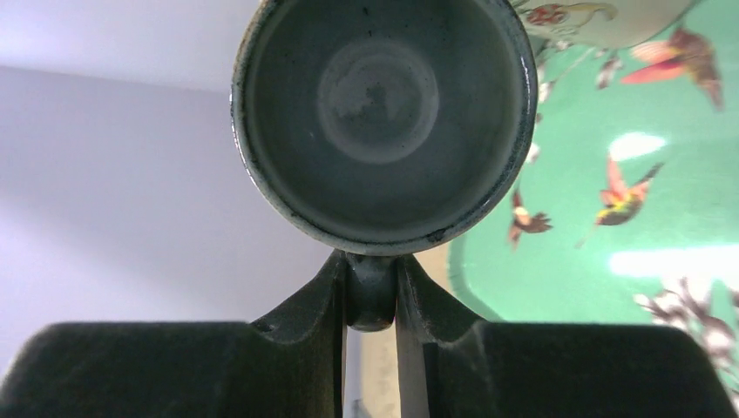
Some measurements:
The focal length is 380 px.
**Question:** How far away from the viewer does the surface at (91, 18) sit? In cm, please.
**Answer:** 64.8 cm.

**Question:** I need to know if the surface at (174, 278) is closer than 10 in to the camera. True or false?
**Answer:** False.

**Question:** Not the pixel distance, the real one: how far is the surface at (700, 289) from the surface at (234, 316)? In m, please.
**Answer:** 0.839 m.

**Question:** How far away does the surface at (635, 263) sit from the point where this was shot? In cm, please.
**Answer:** 24.1 cm.

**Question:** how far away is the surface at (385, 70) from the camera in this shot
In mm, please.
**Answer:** 110 mm.

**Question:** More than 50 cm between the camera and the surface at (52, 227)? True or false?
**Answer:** True.

